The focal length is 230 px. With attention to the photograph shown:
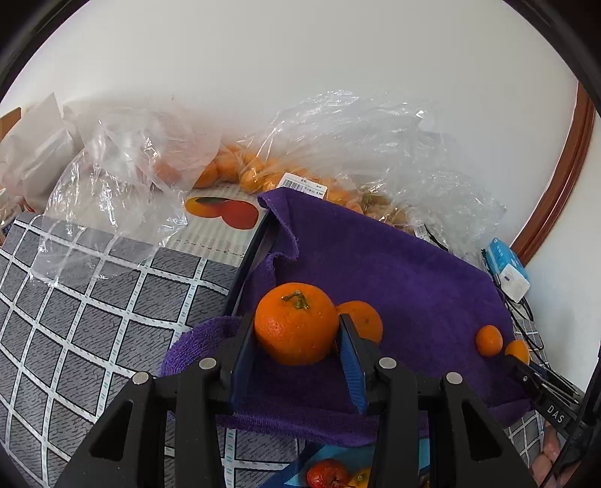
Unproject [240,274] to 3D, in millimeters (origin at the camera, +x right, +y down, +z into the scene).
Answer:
(-36, 9, 144)

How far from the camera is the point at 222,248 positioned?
7.98 inches

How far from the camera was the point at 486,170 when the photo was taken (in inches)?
12.93

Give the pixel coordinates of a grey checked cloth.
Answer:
(75,319)

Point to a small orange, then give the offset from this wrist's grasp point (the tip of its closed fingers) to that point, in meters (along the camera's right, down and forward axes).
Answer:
(488, 340), offset (0.215, 0.054, 0.050)

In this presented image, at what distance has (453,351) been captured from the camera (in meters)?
0.184

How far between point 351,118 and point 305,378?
29.7 cm

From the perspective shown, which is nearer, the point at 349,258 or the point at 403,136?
the point at 349,258

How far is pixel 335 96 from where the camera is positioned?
23.5cm

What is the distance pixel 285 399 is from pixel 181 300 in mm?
95

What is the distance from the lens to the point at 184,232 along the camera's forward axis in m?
0.201

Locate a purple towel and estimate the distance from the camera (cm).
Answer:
(394, 263), 25.3 cm

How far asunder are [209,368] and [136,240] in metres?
0.146

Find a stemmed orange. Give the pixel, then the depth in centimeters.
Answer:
[296,323], 9.5 centimeters

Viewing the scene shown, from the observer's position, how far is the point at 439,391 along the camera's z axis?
6.0cm

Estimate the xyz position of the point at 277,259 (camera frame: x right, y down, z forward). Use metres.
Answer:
(-0.014, -0.001, 0.166)

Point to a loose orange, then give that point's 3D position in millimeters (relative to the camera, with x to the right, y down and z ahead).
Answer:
(364, 319), at (45, 39, 146)

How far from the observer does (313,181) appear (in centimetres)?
27.4

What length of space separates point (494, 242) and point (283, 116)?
552 millimetres

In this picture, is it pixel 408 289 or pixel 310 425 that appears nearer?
pixel 310 425

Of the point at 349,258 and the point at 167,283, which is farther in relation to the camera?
the point at 349,258

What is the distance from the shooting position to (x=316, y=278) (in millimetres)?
202
